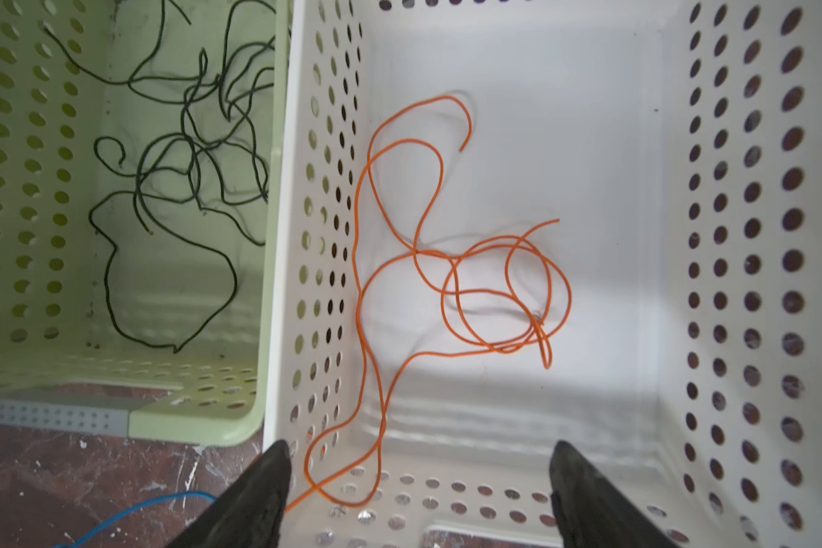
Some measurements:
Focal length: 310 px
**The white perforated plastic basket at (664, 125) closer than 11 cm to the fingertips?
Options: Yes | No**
No

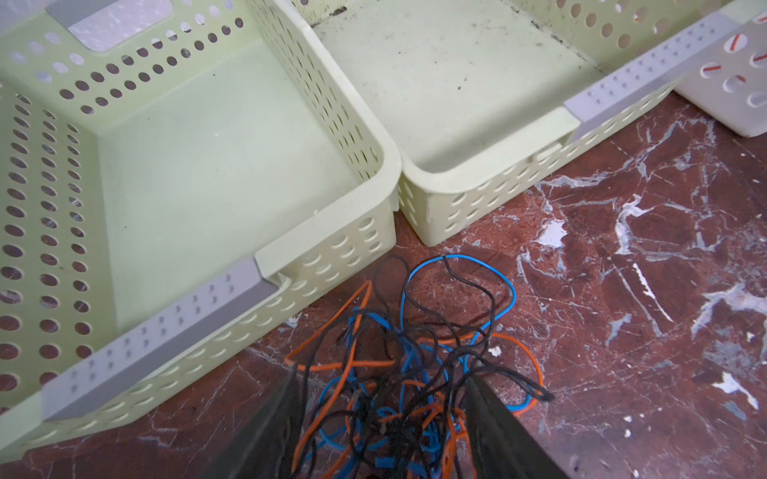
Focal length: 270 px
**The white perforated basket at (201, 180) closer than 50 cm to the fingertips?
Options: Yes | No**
Yes

